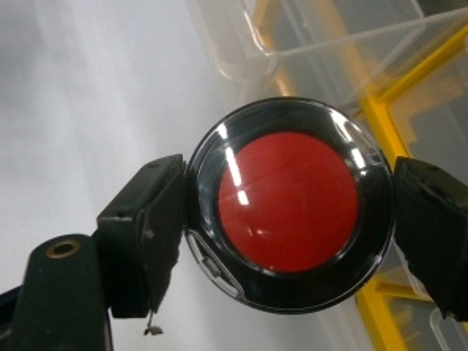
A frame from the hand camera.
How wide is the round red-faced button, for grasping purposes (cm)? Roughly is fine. 3
